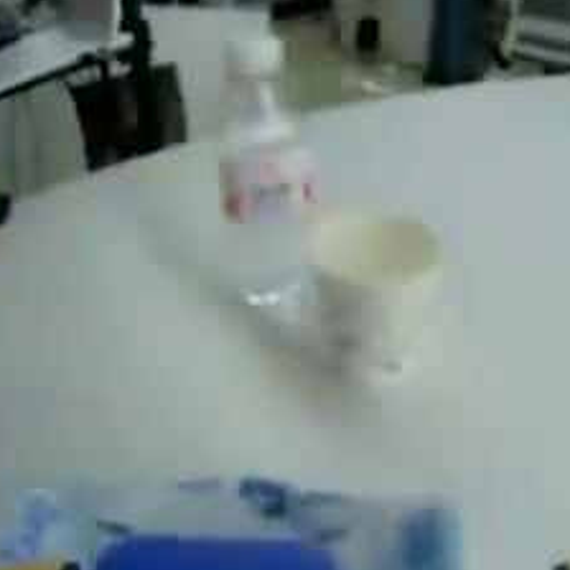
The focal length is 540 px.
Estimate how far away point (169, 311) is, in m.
0.37
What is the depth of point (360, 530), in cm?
22.3
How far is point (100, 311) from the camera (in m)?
0.38
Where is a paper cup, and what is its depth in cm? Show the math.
Position in the image: (377, 263)
Edge pixels: (374, 215), (374, 377)
Size in pixels = 377 − 215 = 162 px
Physical size ≈ 9.1 cm
Distance = focal length × physical size ÷ size in pixels = 540 × 9.1 ÷ 162 = 30.3 cm
